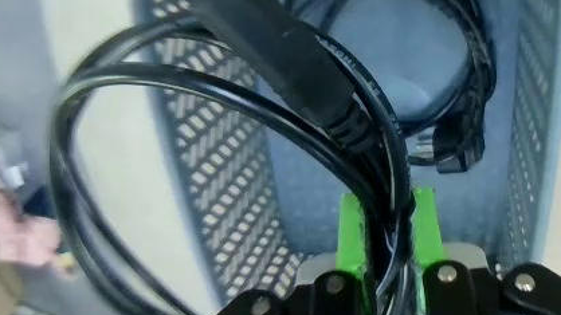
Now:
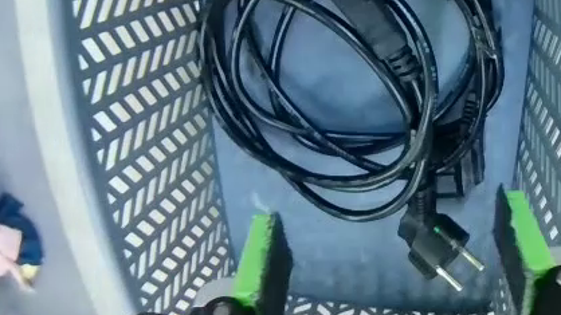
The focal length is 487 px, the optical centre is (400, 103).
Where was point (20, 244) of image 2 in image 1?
[61, 234]
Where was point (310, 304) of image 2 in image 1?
hidden
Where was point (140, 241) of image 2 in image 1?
[214, 220]
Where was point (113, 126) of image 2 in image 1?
[193, 133]
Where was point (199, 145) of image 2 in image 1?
[255, 139]
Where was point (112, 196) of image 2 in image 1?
[193, 187]
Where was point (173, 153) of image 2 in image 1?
[237, 147]
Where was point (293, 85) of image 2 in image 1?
hidden
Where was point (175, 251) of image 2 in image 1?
[240, 226]
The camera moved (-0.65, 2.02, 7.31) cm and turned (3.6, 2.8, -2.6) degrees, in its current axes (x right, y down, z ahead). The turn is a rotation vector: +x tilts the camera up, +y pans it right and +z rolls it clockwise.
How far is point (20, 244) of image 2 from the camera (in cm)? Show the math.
Match in image 1: (61, 234)
Lens distortion: too large to triangulate
Depth: about 166.8 cm
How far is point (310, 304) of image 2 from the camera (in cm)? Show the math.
Match in image 1: hidden, so can't triangulate
Depth: about 35.2 cm
